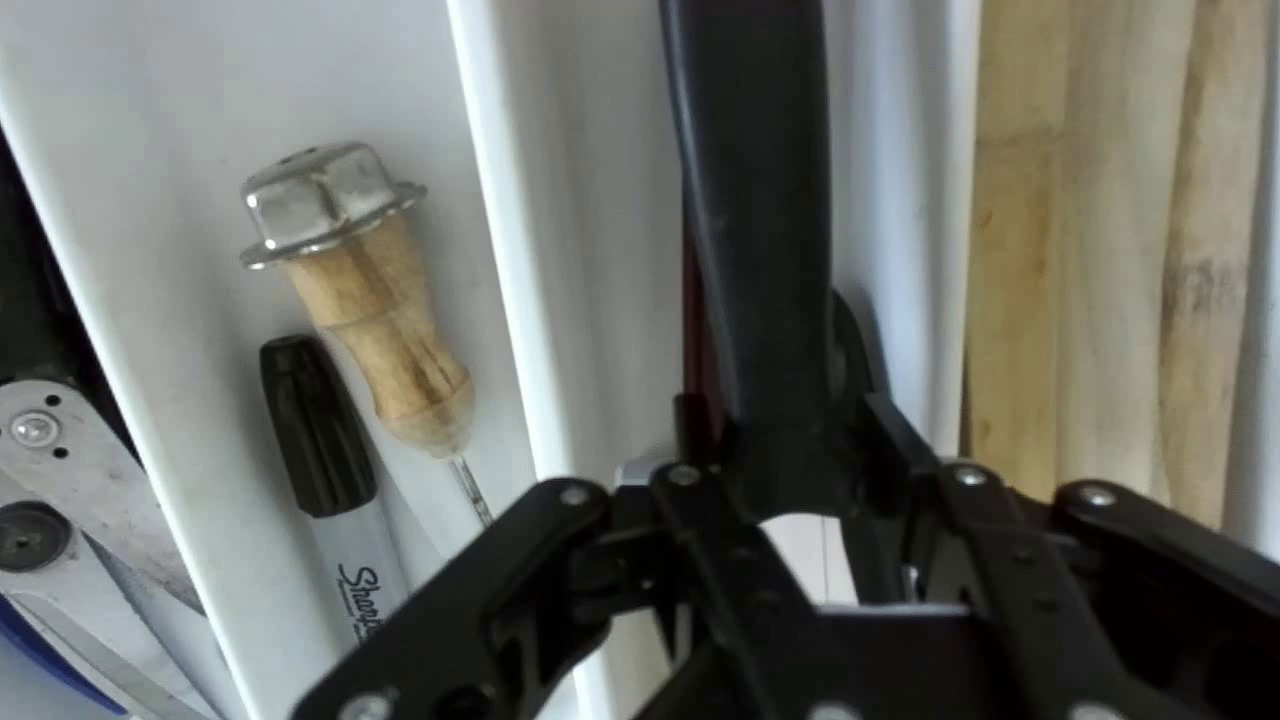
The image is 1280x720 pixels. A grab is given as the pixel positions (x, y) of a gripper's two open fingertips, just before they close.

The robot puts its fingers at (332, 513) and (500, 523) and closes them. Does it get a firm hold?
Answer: No

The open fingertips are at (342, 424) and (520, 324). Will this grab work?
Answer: No

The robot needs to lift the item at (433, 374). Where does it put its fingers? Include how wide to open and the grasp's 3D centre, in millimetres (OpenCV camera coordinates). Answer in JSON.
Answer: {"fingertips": [[311, 338], [494, 320]], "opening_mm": 50, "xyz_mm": [-64, -9, 196]}

